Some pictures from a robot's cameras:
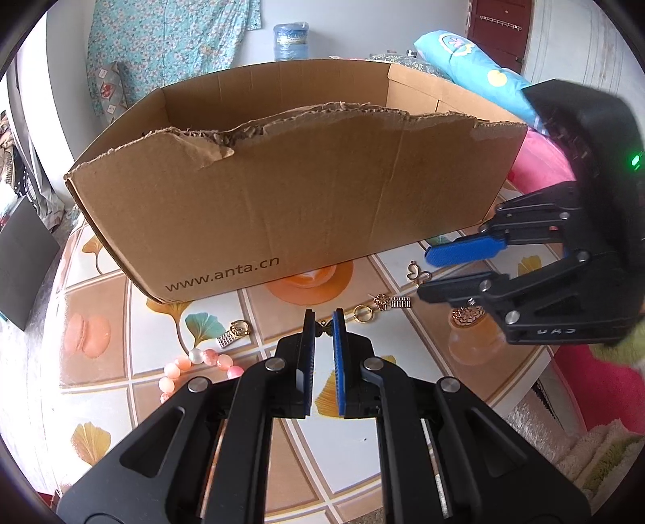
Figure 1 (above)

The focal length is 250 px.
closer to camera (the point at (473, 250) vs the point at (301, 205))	the point at (301, 205)
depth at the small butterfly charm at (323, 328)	5 in
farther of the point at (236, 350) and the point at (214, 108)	the point at (214, 108)
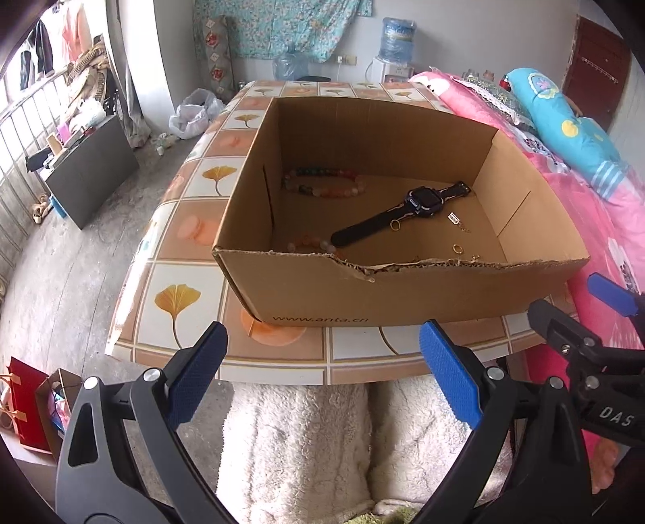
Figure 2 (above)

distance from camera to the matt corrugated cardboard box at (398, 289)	6 in
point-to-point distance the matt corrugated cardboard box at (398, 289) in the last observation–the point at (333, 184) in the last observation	8 in
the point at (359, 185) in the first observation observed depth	5 in
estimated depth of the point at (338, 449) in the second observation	7 in
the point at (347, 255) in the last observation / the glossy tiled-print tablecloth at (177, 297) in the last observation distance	7 in
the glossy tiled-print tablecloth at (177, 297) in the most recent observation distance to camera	9 in
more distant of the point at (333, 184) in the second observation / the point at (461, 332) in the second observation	the point at (333, 184) in the second observation
